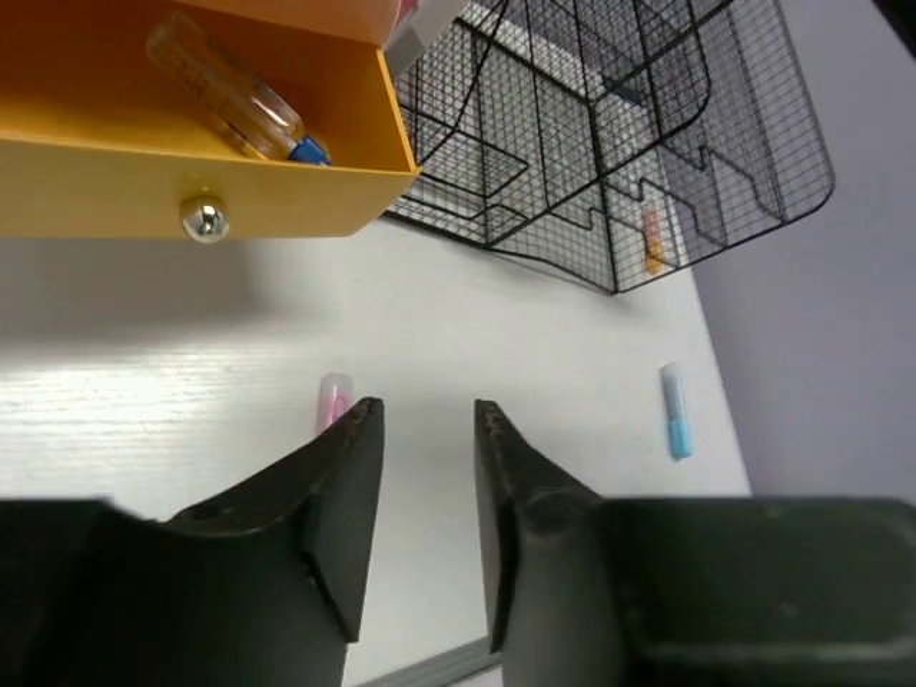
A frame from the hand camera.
How far to the side of the end effector does the small metal ball knob at (205, 221) lie? Use millimeters. Answer in JSON. Positive means right.
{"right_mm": -109}
How far do I shift left or right to line up with the bottle at (252, 118)? Use millimeters. Answer in JSON. Positive means right.
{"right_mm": -107}
Robot, is the blue cap at (309, 150) under 330 mm from your finger tips? Answer in JSON.
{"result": true}
How far does the hand need to go straight ahead to be even with the bottle at (252, 118)? Use millimeters. Answer in JSON.
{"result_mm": 221}
How far must I push the gripper forward so the fingertips line up with the small metal ball knob at (205, 221)? Use millimeters. Answer in JSON.
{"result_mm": 131}
